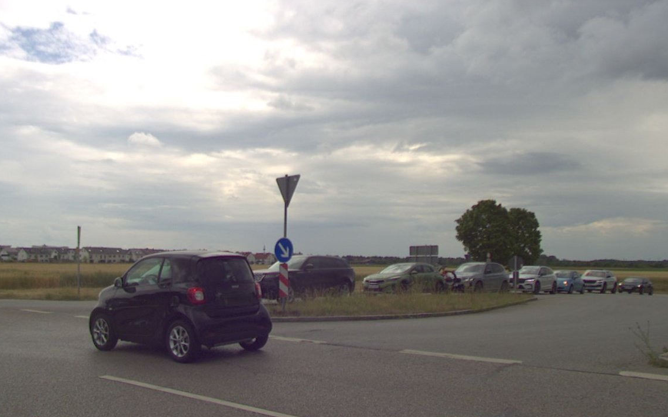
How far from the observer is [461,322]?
14.2 meters

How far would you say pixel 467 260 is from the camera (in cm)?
5095

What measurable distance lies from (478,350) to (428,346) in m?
0.76

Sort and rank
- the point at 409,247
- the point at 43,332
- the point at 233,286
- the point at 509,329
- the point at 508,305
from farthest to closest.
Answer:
the point at 409,247, the point at 508,305, the point at 509,329, the point at 43,332, the point at 233,286

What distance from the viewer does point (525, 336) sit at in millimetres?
10850

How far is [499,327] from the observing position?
12802 millimetres

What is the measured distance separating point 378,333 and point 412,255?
28020mm

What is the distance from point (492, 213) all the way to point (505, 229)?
199 centimetres

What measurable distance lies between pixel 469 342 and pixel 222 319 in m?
4.57

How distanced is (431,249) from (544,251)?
3348 centimetres

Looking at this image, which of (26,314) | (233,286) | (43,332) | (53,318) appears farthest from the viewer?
(26,314)

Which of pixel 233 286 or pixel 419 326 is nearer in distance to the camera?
pixel 233 286

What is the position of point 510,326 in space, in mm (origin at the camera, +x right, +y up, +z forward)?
(3718, -2471, 13098)

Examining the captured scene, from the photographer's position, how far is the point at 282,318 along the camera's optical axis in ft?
24.3

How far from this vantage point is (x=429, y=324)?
13207 mm

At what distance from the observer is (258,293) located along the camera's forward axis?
7.39 m

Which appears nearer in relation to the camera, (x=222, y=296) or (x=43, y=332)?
(x=222, y=296)

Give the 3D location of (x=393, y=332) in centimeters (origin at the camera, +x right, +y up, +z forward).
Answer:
(113, -233, 1154)

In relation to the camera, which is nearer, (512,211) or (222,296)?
(222,296)

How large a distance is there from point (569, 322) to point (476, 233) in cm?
4652

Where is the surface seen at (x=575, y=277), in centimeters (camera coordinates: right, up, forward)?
(1486, -426, 3904)

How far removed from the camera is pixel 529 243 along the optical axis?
6464 centimetres

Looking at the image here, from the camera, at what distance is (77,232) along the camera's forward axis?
72.0 feet
